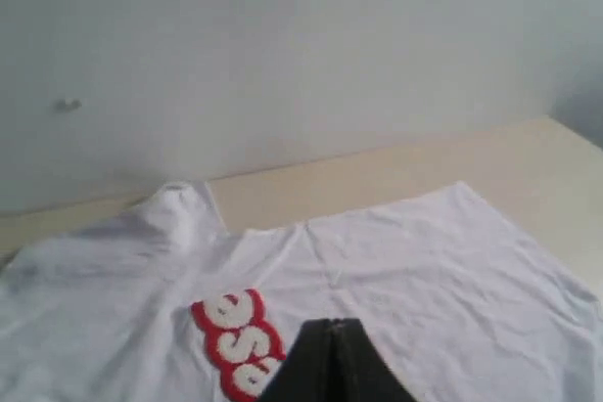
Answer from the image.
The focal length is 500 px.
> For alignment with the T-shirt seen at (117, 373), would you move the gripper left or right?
left
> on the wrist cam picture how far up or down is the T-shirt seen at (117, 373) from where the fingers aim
18.8 cm down
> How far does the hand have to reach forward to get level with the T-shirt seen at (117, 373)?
about 24.3 cm
